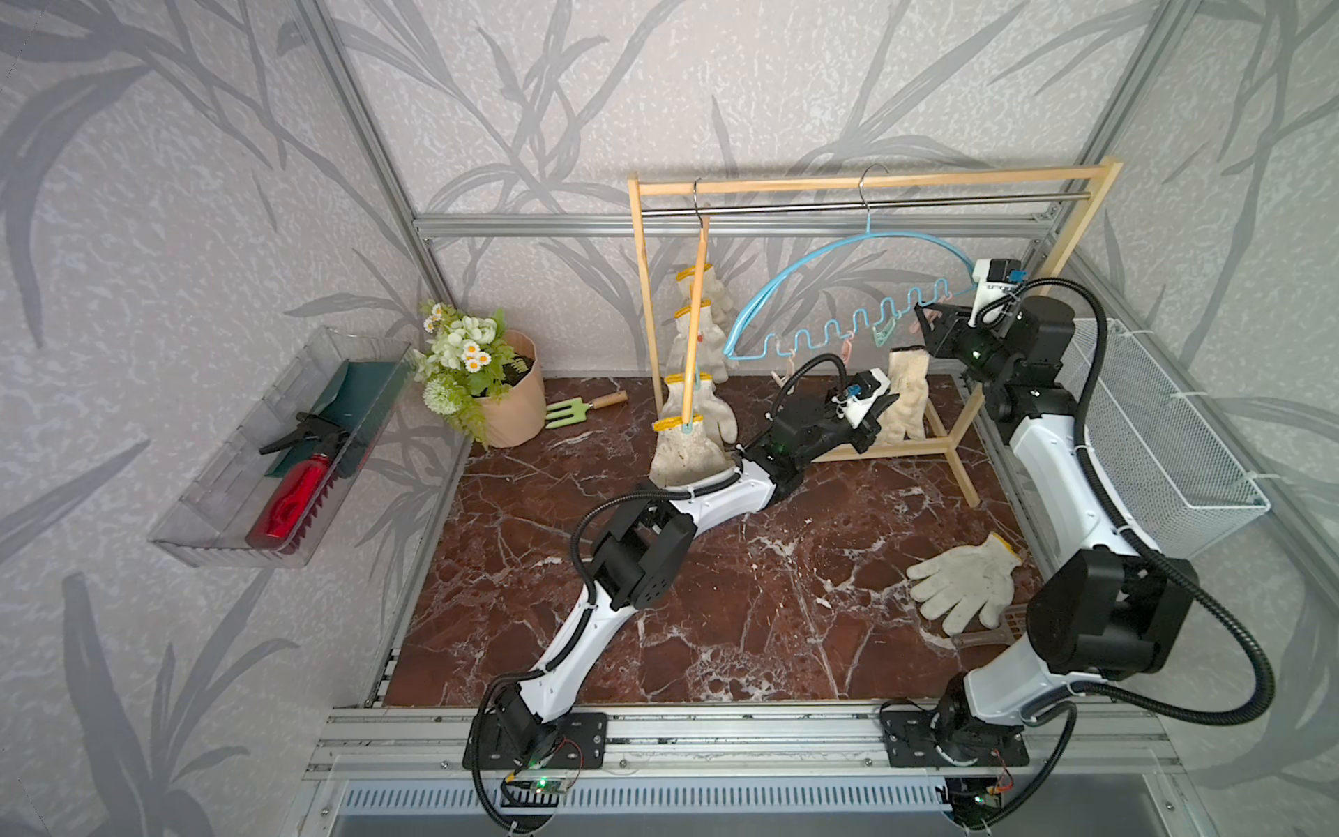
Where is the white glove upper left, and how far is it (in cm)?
(714, 292), 95.8 cm
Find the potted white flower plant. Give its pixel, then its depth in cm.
(486, 375), 88.7 cm
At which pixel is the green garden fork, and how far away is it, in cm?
(574, 411), 116.2 cm
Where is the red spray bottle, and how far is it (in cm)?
(278, 525), 56.7 cm
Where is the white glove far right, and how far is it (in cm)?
(956, 582), 90.7 cm
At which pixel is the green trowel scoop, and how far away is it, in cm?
(341, 432), 67.6 cm
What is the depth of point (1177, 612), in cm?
44.0
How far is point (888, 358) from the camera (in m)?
0.82
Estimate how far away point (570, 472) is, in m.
1.05
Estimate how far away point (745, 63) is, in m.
0.78
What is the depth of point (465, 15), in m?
0.73
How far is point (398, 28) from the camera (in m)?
0.74
